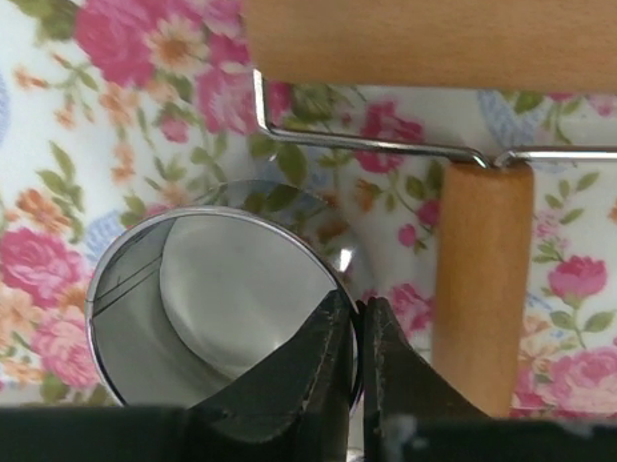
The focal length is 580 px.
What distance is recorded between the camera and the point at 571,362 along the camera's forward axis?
0.164 metres

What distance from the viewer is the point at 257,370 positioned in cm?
9.5

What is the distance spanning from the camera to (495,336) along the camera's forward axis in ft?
0.457

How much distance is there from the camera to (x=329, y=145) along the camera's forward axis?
157 mm

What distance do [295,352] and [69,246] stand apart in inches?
4.81

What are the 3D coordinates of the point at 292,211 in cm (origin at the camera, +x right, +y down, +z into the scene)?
(-0.4, -0.5, 15.8)

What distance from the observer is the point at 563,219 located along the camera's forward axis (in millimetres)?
151

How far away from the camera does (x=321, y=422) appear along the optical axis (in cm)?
8.0

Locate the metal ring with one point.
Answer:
(137,277)

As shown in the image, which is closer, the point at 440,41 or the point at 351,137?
the point at 440,41

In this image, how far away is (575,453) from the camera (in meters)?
0.030

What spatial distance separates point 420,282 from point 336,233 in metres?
0.031

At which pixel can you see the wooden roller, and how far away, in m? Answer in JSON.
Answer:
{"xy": [517, 16], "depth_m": 0.111}

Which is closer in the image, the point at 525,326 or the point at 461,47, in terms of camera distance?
the point at 461,47

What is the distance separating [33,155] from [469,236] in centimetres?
13.5

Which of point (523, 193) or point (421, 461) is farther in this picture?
point (523, 193)

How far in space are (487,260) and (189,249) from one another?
8.5 centimetres

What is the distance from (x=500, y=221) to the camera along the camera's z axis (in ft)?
0.432

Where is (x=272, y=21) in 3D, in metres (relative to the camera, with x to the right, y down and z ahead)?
(-0.007, -0.044, 0.123)
